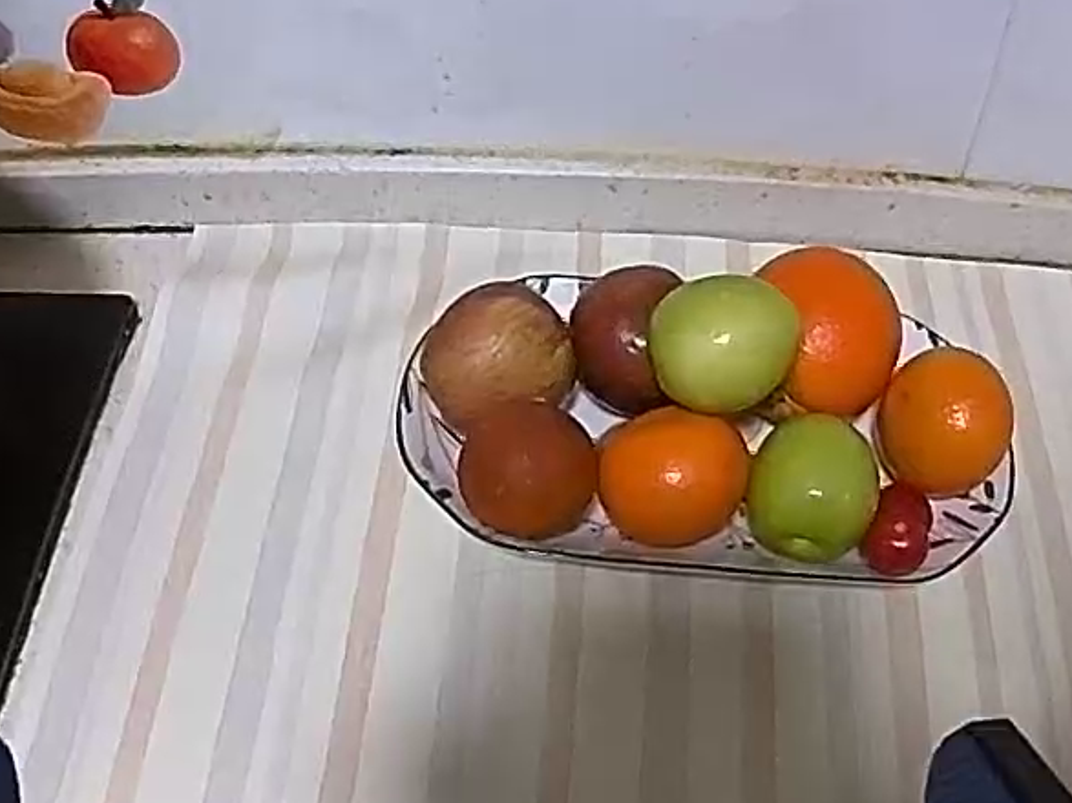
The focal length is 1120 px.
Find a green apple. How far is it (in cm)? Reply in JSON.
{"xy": [727, 336], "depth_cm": 39.6}
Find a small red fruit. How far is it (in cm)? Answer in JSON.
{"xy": [117, 39], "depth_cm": 51.3}
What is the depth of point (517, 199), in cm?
55.9
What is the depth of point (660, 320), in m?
0.407
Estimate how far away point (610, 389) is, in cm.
45.3
